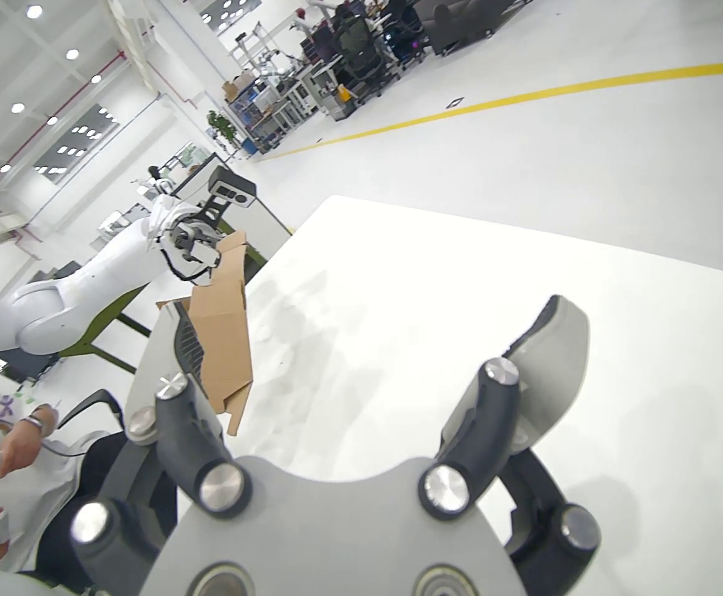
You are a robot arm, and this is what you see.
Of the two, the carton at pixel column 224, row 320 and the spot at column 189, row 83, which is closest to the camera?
carton at pixel column 224, row 320
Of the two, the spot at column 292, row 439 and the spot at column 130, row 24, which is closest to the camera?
spot at column 292, row 439
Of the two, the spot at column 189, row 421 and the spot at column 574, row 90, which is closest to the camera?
spot at column 189, row 421
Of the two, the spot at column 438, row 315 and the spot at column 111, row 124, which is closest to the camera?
spot at column 438, row 315
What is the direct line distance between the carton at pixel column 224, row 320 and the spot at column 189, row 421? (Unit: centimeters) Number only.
30
